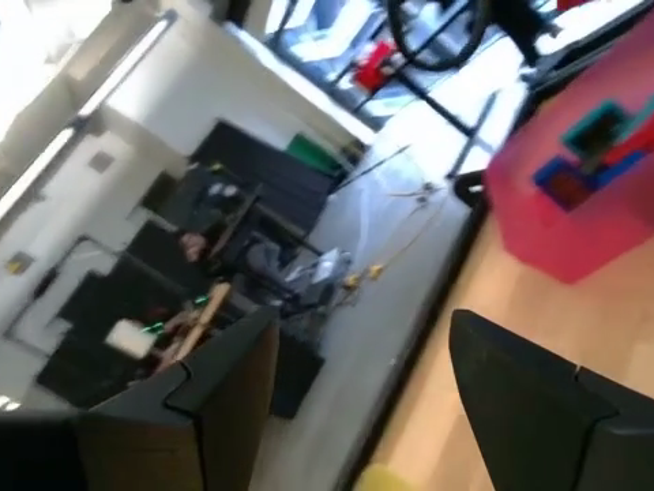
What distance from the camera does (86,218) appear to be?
4404mm

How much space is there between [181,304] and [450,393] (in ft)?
11.482

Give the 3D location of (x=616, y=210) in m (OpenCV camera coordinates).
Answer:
(0.223, -0.027, 0.340)

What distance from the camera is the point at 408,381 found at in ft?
1.698

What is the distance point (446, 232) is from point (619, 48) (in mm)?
2138

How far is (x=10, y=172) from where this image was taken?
3.666m

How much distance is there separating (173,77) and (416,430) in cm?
518.9

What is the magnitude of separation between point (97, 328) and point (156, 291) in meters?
0.640

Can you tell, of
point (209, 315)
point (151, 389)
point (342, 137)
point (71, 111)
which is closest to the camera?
point (151, 389)

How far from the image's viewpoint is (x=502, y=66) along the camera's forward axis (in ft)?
10.726

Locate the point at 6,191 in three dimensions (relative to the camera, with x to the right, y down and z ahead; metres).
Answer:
(-2.687, -0.449, 3.627)

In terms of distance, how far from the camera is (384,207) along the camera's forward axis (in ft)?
12.070

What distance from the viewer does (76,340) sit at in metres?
3.896

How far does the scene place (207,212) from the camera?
3.332 metres

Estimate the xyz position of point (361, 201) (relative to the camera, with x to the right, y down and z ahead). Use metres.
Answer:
(0.339, -0.432, 4.347)

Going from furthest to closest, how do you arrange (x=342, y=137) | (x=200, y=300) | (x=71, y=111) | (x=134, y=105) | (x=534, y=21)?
1. (x=342, y=137)
2. (x=134, y=105)
3. (x=71, y=111)
4. (x=200, y=300)
5. (x=534, y=21)

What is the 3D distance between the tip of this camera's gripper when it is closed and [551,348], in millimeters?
326

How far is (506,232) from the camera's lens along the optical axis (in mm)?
414

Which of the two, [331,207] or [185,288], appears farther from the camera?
[331,207]

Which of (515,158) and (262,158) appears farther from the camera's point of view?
(262,158)

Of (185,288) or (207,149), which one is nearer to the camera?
(185,288)

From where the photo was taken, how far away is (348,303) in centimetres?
320.3

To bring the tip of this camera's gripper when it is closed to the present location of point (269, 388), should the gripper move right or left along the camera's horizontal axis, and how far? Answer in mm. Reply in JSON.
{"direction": "left", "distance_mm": 21}

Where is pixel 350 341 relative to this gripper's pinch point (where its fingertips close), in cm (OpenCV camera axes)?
(14.1, 58.7, 267.5)

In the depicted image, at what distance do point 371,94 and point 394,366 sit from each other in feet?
8.002

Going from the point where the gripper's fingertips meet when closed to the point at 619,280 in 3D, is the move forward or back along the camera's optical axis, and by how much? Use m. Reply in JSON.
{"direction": "forward", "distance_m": 0.245}

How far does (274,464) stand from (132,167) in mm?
3495
